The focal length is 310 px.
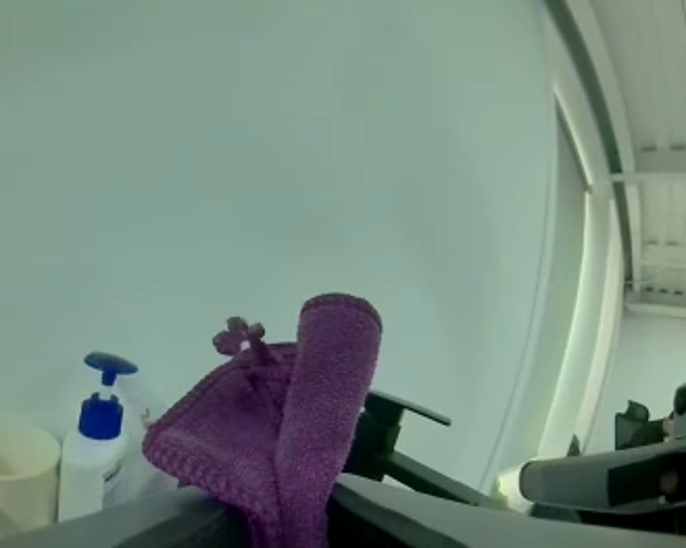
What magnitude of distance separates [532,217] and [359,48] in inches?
24.64

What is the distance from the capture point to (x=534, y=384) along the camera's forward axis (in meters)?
1.498

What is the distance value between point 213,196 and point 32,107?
170mm

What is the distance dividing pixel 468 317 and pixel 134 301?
531 millimetres

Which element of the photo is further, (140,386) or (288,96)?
(288,96)

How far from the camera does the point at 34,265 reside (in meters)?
0.165

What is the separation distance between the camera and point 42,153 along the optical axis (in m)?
0.167

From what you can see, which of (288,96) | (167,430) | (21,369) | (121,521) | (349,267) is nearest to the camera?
(121,521)

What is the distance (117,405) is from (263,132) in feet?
0.909

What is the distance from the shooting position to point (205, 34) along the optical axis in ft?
0.826

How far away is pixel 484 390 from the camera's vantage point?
2.133 feet

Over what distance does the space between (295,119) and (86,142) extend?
0.671 ft

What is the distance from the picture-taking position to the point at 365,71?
1.286 feet

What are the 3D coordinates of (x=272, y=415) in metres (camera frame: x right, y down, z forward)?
(-0.021, 0.044, 0.089)

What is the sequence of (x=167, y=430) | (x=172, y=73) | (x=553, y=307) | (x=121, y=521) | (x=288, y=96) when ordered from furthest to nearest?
1. (x=553, y=307)
2. (x=288, y=96)
3. (x=172, y=73)
4. (x=167, y=430)
5. (x=121, y=521)

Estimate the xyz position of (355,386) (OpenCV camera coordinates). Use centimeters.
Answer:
(0.5, 3.4, 9.4)

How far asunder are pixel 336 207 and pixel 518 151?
60.4 cm

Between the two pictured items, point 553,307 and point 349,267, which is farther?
point 553,307

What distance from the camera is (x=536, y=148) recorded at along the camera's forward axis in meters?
0.829

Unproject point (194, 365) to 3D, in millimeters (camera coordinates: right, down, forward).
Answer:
(-133, 83, 255)

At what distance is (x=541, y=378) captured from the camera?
157.8 cm

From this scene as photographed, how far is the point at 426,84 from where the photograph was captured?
0.480m

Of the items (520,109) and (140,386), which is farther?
(520,109)
